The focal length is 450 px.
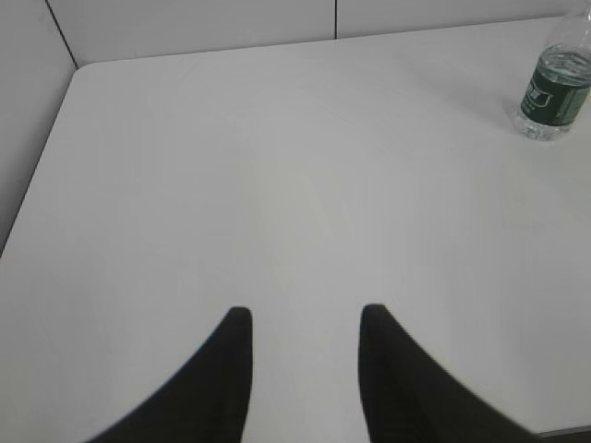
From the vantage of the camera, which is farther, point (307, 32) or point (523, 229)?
point (307, 32)

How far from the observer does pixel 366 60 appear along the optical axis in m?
0.666

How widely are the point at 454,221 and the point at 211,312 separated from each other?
0.256m

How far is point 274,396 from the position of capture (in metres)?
0.360

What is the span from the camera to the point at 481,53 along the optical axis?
658 millimetres

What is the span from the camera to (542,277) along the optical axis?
1.361ft

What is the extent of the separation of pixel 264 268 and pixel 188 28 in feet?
1.399

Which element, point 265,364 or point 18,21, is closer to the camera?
point 265,364

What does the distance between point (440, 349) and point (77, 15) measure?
0.645 metres

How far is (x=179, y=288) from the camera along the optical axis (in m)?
0.431

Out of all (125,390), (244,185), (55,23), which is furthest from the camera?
(55,23)

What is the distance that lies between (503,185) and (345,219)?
0.574ft

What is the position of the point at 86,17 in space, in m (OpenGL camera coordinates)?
(-0.300, 0.272, -0.658)

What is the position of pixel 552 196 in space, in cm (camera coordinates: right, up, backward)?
(26.7, 1.1, -47.6)

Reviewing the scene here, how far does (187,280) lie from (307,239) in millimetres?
124

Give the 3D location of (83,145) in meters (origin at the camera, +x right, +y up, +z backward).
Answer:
(-0.268, 0.077, -0.579)

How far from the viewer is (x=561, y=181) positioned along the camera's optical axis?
0.489m

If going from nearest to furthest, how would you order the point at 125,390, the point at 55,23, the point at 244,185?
the point at 125,390, the point at 244,185, the point at 55,23

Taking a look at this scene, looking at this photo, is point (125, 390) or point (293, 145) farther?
point (293, 145)

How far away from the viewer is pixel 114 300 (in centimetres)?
42.7

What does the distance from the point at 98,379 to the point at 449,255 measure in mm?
330

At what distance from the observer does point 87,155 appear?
0.565 metres

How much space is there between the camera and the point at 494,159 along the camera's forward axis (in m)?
0.516
